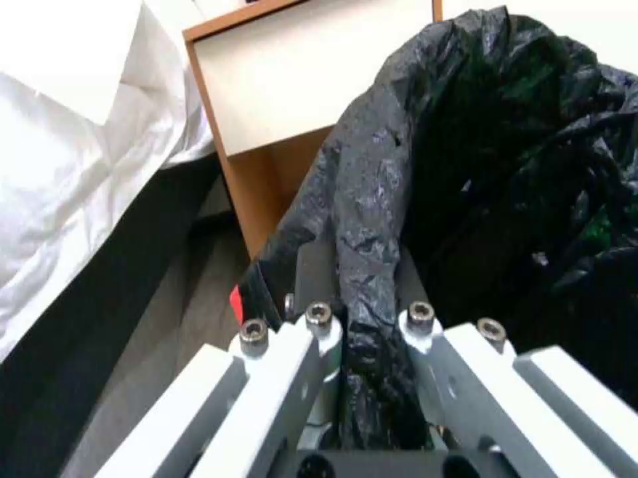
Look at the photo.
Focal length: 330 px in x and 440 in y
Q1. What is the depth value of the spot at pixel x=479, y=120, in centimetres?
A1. 16.4 cm

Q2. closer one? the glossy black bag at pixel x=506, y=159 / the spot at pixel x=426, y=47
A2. The spot at pixel x=426, y=47

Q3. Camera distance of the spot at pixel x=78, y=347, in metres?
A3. 0.335 m

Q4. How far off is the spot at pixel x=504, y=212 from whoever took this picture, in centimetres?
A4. 19.2 cm

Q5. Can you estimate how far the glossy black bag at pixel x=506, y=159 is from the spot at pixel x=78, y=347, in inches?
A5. 16.0 in

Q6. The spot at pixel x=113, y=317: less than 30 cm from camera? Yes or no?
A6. No

